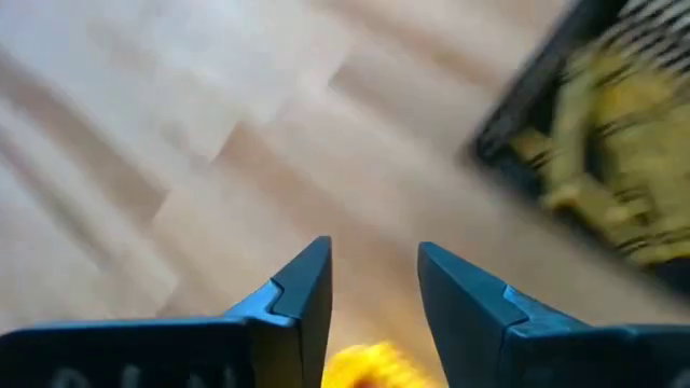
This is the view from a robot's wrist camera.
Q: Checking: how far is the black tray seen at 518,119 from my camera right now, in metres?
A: 0.194 metres
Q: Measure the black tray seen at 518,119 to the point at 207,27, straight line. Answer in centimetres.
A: 23.3 centimetres
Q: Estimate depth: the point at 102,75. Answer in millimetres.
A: 296 millimetres
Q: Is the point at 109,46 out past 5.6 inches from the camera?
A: yes
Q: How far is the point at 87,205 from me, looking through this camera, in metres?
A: 0.293 metres
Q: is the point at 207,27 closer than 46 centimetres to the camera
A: yes
